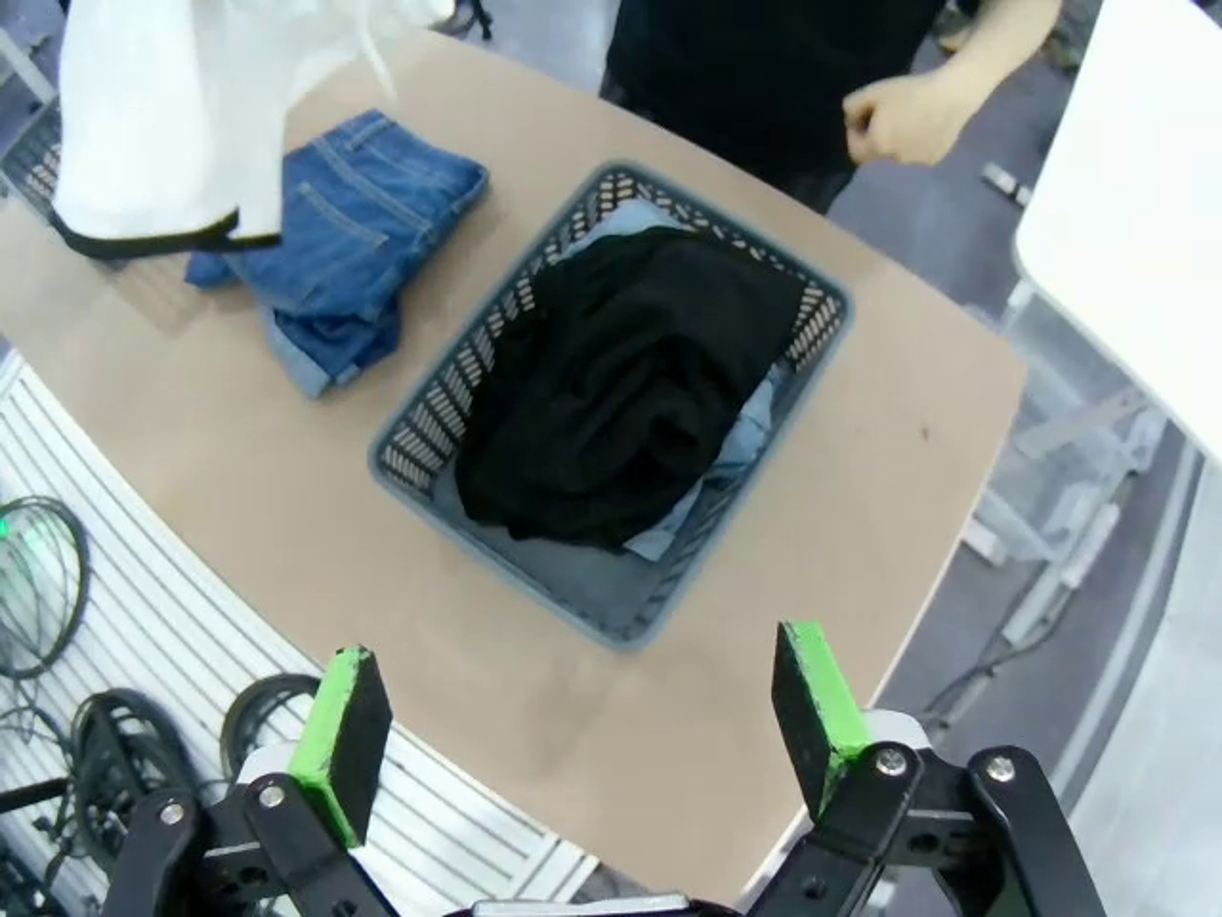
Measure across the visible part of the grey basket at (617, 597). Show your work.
Physical span ≈ 32.2 cm
Edge pixels: (496, 564), (731, 220)
Span in pixels = √((731 − 496)² + (564 − 220)²) = 417 px
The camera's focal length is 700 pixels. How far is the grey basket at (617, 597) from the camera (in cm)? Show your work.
Depth = focal length × physical span / span in pixels = 700 × 32.2 / 417 = 54.1 cm
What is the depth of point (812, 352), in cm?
53.7
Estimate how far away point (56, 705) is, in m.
0.633
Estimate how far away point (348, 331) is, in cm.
56.2
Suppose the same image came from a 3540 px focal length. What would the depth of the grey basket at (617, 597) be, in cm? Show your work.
Depth = focal length × physical span / span in pixels = 3540 × 32.2 / 417 = 273.4 cm
